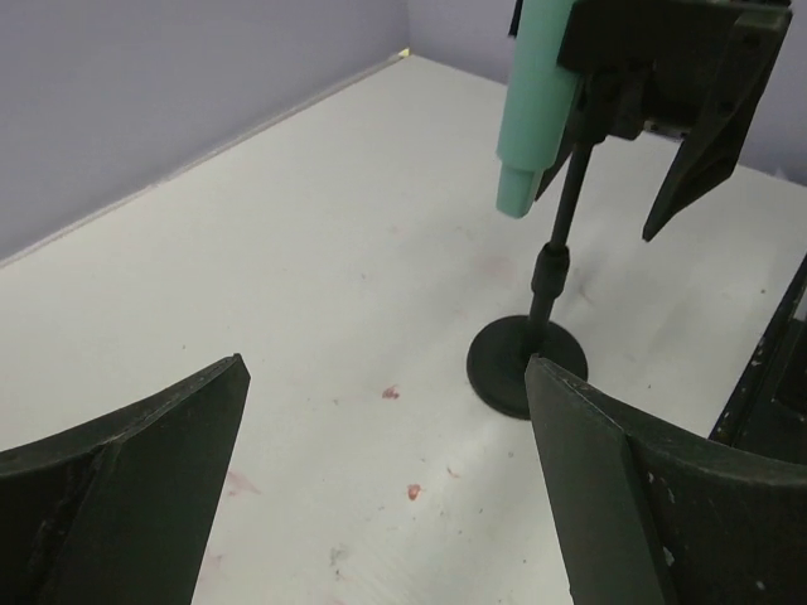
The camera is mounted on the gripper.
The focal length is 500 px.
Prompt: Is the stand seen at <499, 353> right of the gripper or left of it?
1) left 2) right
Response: 2

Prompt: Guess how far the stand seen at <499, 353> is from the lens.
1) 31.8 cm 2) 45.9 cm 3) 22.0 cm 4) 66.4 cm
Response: 2

